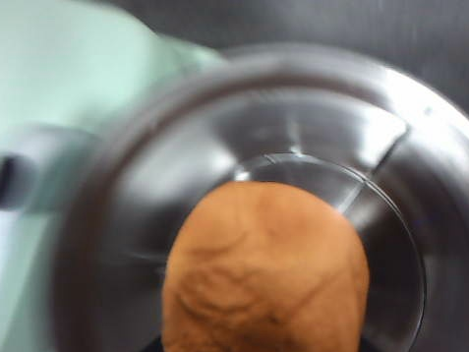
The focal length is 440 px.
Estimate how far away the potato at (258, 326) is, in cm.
9.5
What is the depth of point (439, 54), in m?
0.26
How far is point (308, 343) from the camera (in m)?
0.09
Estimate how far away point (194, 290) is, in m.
0.09
